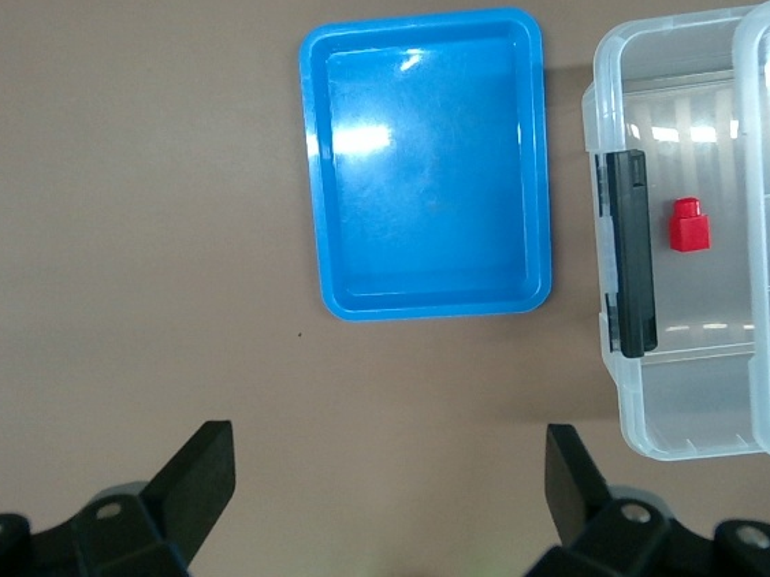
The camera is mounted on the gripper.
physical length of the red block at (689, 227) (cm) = 5.9
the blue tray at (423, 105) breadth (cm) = 26.6
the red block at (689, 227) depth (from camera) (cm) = 57.4
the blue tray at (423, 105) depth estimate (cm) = 60.3
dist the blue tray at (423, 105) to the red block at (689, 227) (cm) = 32.3
